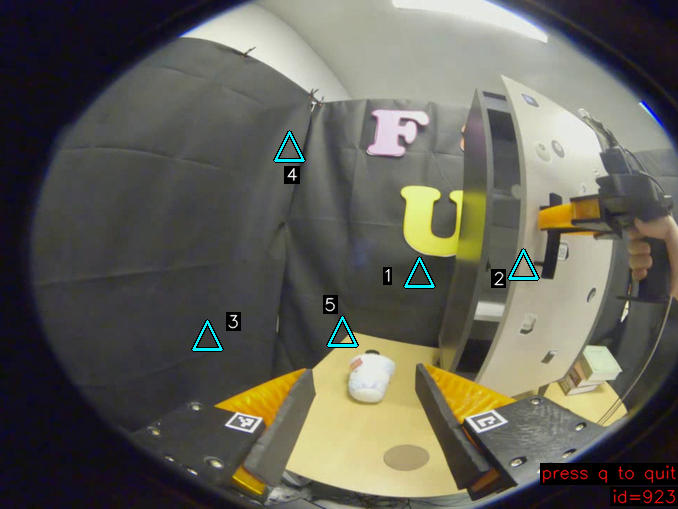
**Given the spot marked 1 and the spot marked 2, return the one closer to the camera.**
spot marked 2

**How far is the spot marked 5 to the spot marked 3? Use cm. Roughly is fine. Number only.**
61

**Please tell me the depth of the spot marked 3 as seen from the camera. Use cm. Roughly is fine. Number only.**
70

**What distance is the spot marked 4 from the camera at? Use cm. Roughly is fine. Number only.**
96

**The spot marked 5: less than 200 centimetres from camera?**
Yes.

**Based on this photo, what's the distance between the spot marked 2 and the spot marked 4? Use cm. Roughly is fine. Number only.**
106

